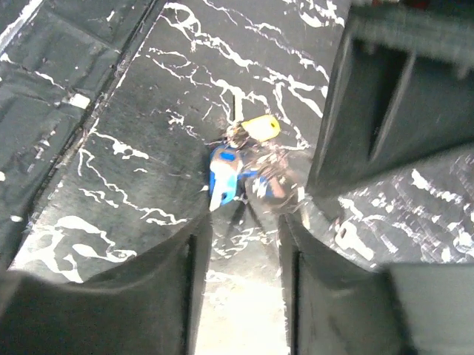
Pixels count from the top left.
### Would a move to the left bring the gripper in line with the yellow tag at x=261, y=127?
no

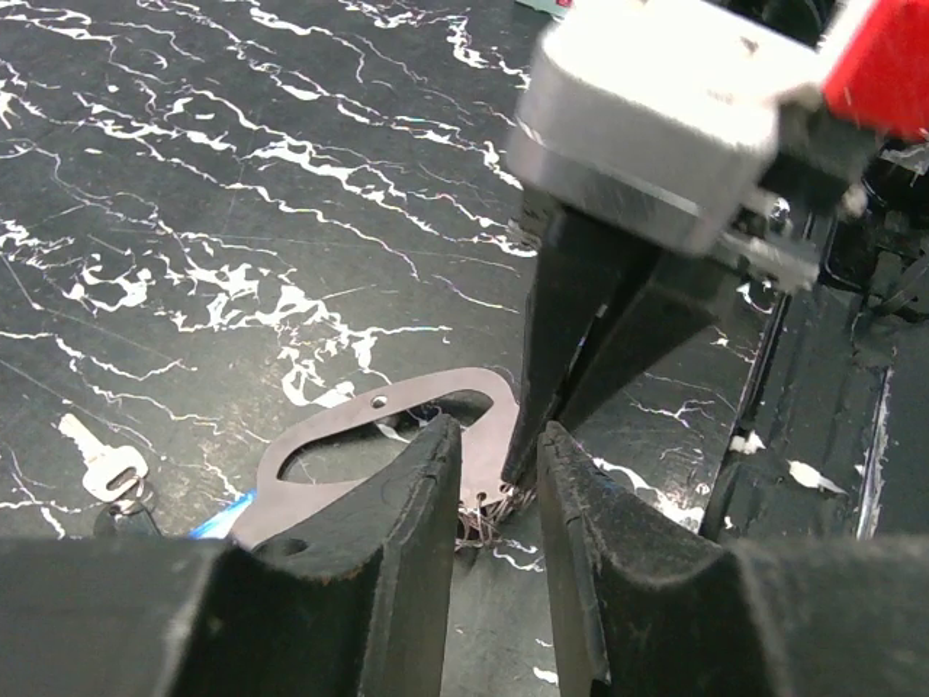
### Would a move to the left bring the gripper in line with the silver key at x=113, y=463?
yes

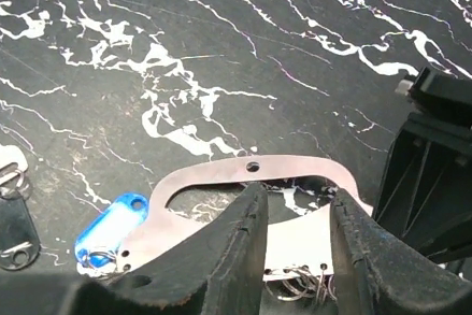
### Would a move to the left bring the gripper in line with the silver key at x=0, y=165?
yes

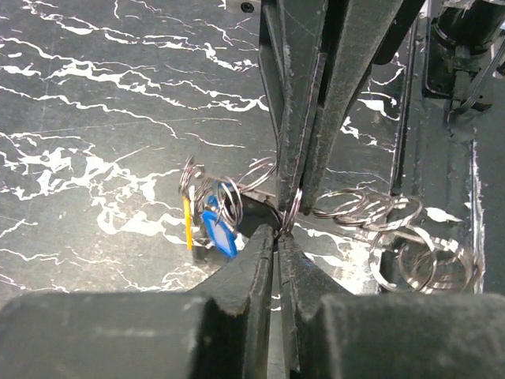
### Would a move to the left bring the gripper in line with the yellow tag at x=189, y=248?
yes

